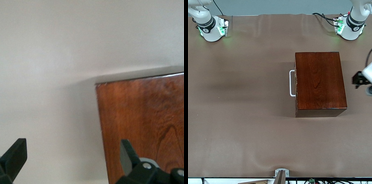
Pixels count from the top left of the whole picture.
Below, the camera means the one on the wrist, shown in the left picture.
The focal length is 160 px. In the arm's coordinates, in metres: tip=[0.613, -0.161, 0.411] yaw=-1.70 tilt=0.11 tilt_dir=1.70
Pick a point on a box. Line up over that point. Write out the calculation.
Box: at (155, 127)
Going straight down, the gripper lands at: (92, 90)
Error right in the picture: about 0.154 m
Error up in the picture: about -0.055 m
Picture right, in the arm's axes = (cos(yaw), sin(yaw)) = (cos(-1.70), sin(-1.70)) = (-0.129, -0.992)
Picture up, in the arm's axes = (-sin(yaw), cos(yaw)) = (0.992, -0.129)
Move = error right * picture right + error up * picture up = 0.154 * (-0.129, -0.992) + (-0.055) * (0.992, -0.129) = (-0.074, -0.146) m
New position = tip + move = (0.613, -0.161) + (-0.074, -0.146) = (0.539, -0.307) m
Distance to move = sqrt((-0.074)^2 + (-0.146)^2) = 0.164 m
Lined up before the move (within 0.02 m)? 0.164 >= 0.02, so no
